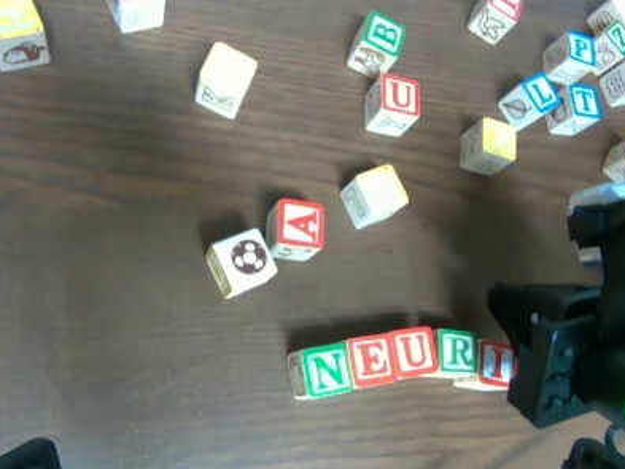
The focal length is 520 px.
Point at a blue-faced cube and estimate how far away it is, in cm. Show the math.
Position in the image: (531, 100)
Edges: (518, 85), (540, 118)
Apparent size = √((540 − 518)² + (118 − 85)²) = 40 px
Physical size ≈ 3.2 cm
Distance = focal length × physical size ÷ apparent size = 520 × 3.2 ÷ 40 = 41.6 cm
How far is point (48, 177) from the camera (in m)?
0.305
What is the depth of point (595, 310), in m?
0.293
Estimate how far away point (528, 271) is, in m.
0.409
